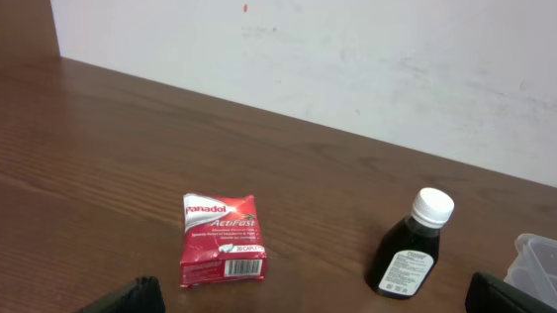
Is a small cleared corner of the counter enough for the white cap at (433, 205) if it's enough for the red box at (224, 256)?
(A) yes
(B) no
(A)
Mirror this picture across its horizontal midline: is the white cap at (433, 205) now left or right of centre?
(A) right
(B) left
(A)
